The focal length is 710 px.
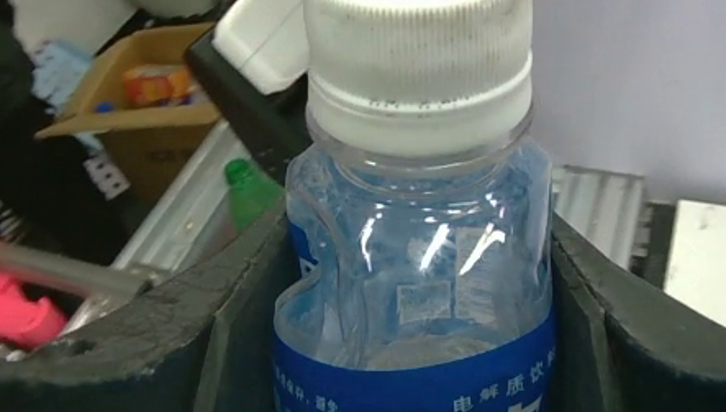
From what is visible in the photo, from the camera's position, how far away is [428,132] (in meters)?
0.086

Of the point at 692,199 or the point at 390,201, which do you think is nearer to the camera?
the point at 390,201

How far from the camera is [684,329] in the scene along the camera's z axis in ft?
0.269

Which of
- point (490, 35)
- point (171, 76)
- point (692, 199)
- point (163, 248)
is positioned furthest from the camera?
point (171, 76)

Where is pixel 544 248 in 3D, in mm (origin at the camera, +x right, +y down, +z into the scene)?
(27, 6, 104)

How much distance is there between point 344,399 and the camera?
97 millimetres

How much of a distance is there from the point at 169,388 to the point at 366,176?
0.037m

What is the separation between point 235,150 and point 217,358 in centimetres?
92.4

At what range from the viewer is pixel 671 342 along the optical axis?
0.077m

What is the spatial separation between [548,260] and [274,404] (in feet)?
0.156

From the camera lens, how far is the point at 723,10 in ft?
1.868

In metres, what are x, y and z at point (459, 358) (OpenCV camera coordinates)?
(0.013, 0.020, 0.094)

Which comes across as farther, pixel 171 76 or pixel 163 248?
pixel 171 76

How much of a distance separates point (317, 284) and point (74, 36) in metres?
2.684

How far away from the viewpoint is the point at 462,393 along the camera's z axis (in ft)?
0.312

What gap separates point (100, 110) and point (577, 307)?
144.9 centimetres

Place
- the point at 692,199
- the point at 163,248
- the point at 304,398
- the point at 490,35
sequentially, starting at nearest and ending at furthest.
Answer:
the point at 490,35 < the point at 304,398 < the point at 692,199 < the point at 163,248

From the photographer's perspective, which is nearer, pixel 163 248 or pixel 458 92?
pixel 458 92

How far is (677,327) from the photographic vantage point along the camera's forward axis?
82 mm

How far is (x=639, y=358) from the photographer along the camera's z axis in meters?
0.070

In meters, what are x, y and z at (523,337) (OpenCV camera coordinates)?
(0.022, 0.018, 0.097)

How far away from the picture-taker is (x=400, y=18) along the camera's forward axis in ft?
0.255
